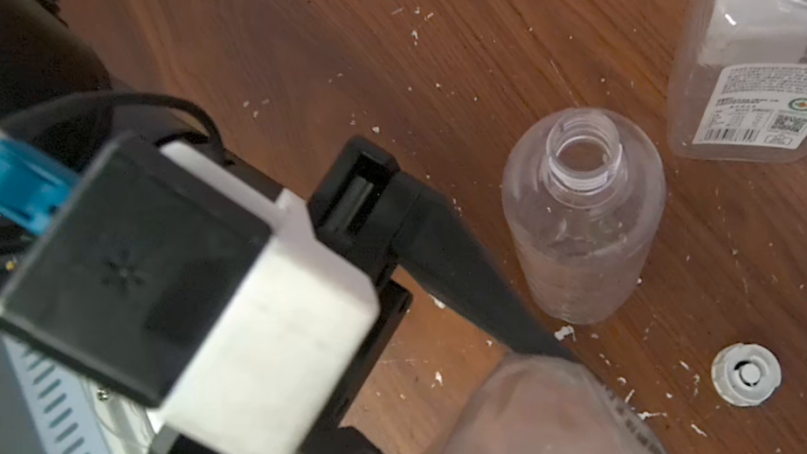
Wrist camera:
**Which direction, as seen by the camera, would carry the ribbed nozzle cap at column 745, row 374 toward the slim bottle at column 582, row 221 rather than away from it: left or right?**
left

**Would the slim bottle at column 582, row 221 have to move rightward in the image to sit directly above or below the square labelled bottle at column 787, row 37?**
yes

**A scan reads the image's pixels row by row starting from the top. Which does it reach first, the slim bottle at column 582, row 221 or the ribbed nozzle cap at column 745, row 374?**
the slim bottle

**In a left-to-right scan of the image, is the ribbed nozzle cap at column 745, row 374 met after or before the midpoint?**
after

